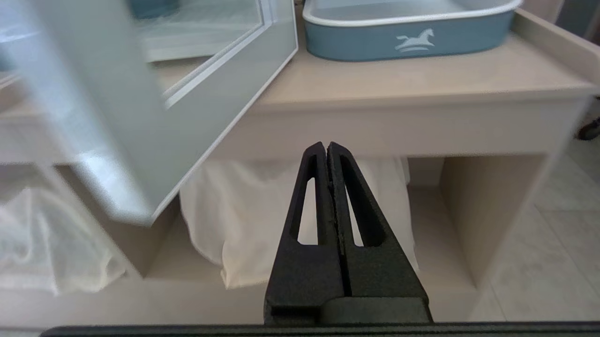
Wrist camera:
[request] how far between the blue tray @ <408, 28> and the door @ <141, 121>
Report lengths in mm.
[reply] I get 397 mm.
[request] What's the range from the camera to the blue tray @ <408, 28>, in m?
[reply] The camera is 0.444 m from the blue tray @ <408, 28>.
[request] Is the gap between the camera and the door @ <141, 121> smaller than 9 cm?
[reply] No.
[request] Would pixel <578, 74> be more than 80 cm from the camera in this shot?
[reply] No.
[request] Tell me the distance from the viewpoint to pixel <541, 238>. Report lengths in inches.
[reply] Roughly 46.4 in from the viewpoint.
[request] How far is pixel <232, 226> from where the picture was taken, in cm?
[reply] 72.1 cm.
